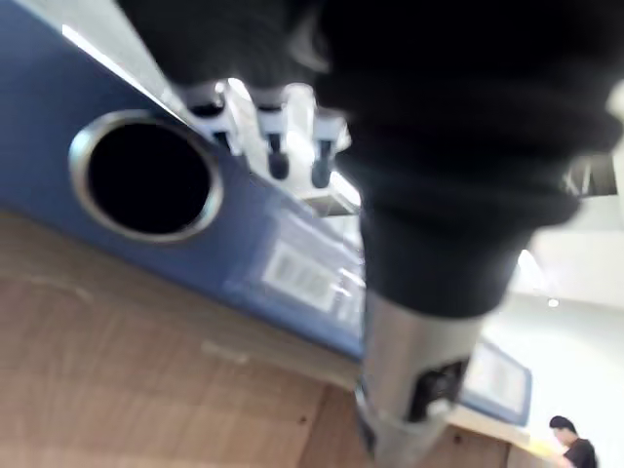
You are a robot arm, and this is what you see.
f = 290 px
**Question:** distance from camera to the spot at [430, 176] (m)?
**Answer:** 0.048 m.

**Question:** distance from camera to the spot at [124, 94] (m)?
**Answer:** 0.073 m.

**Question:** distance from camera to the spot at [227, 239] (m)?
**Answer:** 0.079 m.

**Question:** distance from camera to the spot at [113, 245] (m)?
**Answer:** 0.068 m.

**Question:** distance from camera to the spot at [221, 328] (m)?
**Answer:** 0.095 m.

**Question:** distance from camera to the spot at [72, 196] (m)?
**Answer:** 0.062 m.

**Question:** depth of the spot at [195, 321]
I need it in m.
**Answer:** 0.093 m.

